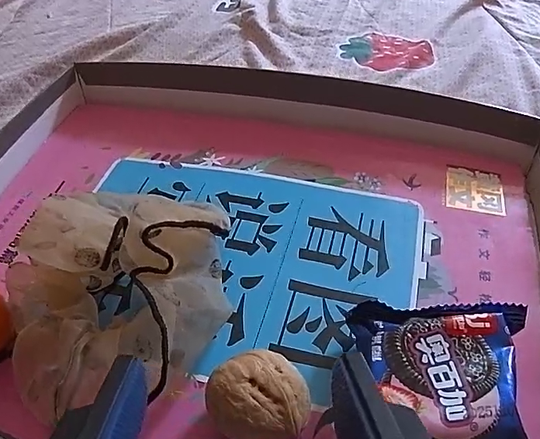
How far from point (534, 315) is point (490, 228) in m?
0.05

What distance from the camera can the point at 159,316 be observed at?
5.81 inches

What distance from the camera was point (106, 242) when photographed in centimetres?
15.5

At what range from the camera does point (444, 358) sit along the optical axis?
14.4cm

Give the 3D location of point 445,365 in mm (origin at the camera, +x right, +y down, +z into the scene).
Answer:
(58, 47, 142)

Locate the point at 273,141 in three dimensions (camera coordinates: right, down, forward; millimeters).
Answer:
(2, -43, 265)

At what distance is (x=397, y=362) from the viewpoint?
0.14 meters

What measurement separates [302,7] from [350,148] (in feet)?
0.64

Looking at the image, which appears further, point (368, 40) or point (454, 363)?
point (368, 40)

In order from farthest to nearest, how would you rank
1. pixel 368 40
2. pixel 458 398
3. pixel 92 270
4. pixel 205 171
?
pixel 368 40 → pixel 205 171 → pixel 92 270 → pixel 458 398

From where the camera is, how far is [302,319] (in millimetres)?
186

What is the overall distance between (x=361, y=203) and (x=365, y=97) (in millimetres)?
68

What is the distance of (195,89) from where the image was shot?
28.3 centimetres

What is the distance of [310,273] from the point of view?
7.96 inches

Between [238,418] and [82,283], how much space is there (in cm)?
7.0

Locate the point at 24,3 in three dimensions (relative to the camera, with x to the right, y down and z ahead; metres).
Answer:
(-0.270, -0.247, 0.444)

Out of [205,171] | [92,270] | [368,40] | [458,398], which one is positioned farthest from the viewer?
[368,40]

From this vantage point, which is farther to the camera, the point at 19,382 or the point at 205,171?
the point at 205,171

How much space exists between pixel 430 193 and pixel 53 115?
232mm

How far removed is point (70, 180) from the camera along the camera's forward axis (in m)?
0.25

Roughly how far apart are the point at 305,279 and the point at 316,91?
11.9 centimetres

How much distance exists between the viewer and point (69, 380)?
14.1 centimetres

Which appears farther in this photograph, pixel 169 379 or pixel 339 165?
pixel 339 165
